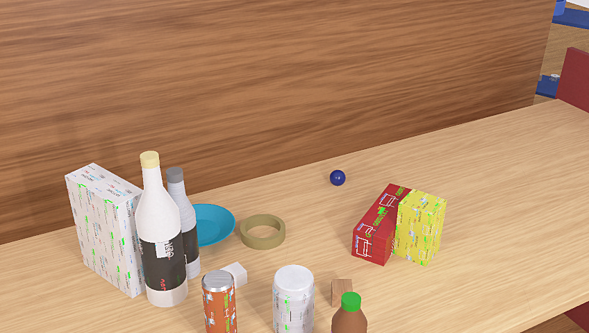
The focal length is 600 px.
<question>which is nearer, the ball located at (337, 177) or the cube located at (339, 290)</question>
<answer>The cube</answer>
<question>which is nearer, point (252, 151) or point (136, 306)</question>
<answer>Point (136, 306)</answer>
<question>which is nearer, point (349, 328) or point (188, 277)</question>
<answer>Point (349, 328)</answer>
